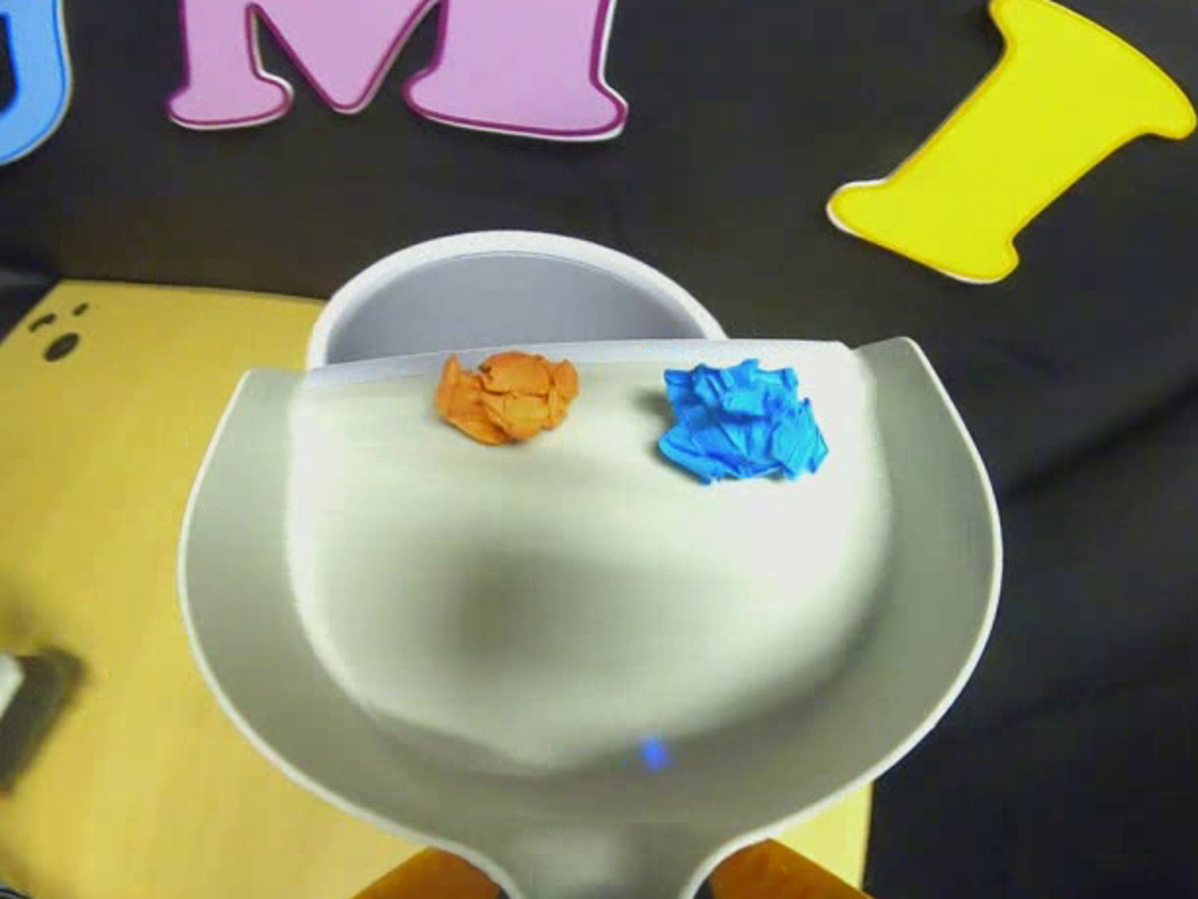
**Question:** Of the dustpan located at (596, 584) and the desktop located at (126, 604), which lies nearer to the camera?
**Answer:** The dustpan.

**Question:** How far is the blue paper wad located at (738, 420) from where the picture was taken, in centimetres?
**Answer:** 17.1 cm.

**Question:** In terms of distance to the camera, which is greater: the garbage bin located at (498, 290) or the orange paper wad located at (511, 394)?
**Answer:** The garbage bin.

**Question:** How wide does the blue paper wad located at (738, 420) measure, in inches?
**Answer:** 1.7 in.

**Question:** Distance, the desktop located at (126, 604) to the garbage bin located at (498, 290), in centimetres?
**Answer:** 40.5 cm.

